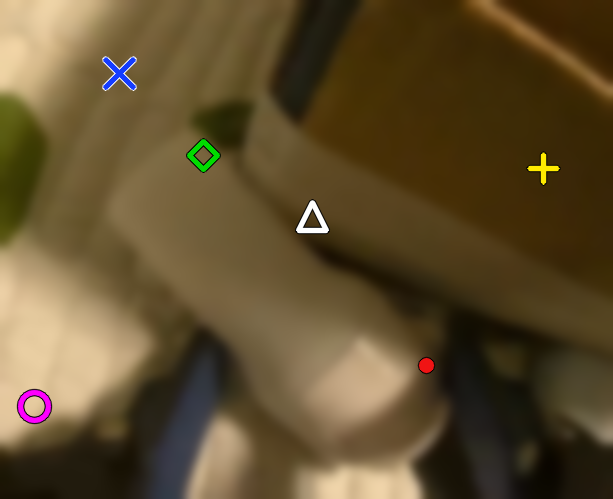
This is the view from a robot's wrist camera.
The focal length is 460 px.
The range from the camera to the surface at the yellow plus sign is 63 millimeters.
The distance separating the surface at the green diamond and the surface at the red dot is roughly 73 millimeters.
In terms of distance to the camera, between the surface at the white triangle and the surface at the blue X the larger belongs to the surface at the blue X.
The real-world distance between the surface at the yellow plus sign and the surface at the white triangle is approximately 55 millimeters.
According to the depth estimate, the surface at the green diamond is 107 millimeters from the camera.
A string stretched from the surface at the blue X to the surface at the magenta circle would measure 102 millimeters.
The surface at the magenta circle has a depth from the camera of 93 millimeters.
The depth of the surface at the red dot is 106 millimeters.
